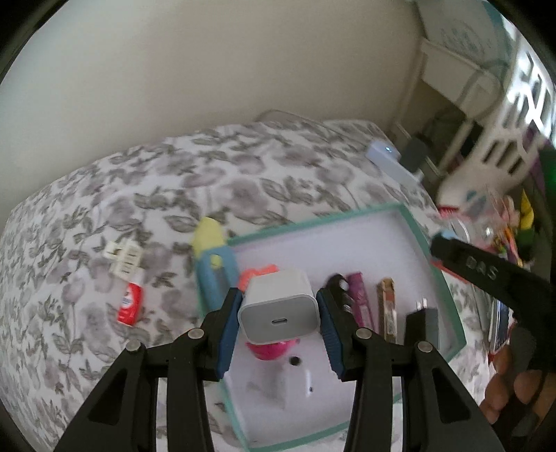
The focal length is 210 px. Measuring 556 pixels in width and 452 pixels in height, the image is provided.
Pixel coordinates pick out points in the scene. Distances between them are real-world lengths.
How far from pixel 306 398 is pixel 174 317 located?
0.173m

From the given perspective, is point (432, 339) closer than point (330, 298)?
No

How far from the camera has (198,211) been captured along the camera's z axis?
288 mm

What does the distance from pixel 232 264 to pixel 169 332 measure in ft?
0.371

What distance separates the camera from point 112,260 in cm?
20.4

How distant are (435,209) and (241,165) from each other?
363mm

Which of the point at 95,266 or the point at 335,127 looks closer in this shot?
the point at 95,266

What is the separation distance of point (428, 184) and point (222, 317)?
0.523 meters

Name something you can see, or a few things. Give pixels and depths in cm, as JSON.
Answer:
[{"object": "red packet", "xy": [130, 302], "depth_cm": 20.2}, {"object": "white charger cube", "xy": [278, 309], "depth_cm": 9.9}, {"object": "white connector", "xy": [122, 257], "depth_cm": 20.8}]

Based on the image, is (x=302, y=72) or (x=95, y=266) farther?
(x=302, y=72)

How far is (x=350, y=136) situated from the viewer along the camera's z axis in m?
0.400

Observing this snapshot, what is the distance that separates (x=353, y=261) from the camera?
258 millimetres

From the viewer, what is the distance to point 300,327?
0.100 metres

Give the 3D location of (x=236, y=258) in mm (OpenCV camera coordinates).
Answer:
(-48, 23, 253)

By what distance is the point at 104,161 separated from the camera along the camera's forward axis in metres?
0.351

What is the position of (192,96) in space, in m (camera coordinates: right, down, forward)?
(-0.176, -0.297, 0.346)

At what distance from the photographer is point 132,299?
0.673 ft

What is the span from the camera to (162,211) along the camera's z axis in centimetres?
28.6
